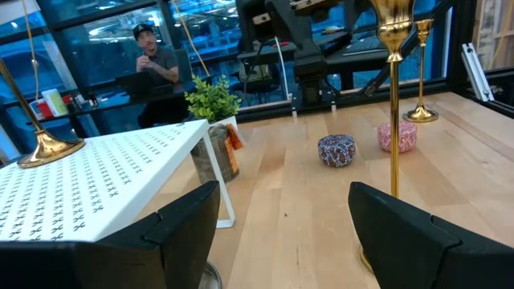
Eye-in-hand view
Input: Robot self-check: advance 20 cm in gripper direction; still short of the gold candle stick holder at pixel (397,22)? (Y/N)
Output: N
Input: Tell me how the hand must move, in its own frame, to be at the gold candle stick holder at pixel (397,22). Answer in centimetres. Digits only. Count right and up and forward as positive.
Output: +9.0, +7.7, +11.2
